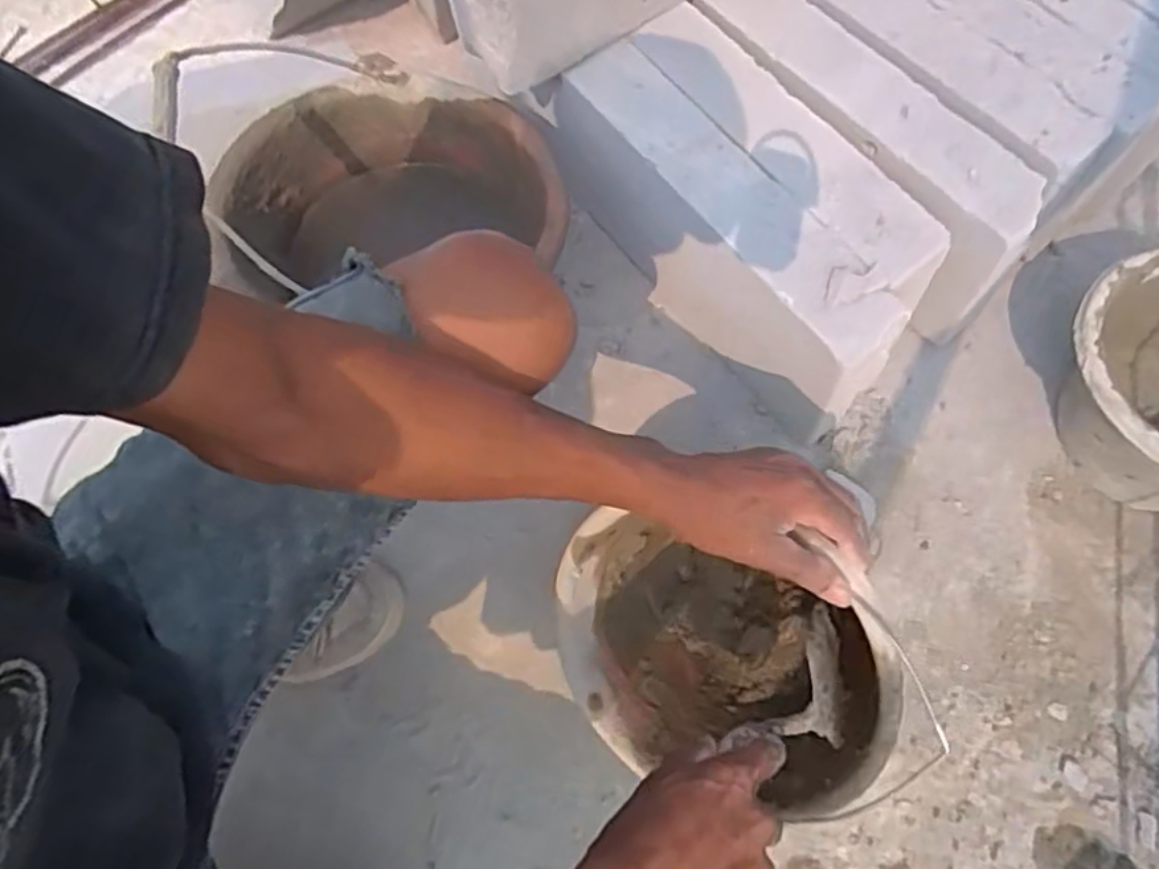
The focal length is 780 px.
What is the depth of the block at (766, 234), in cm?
76.0
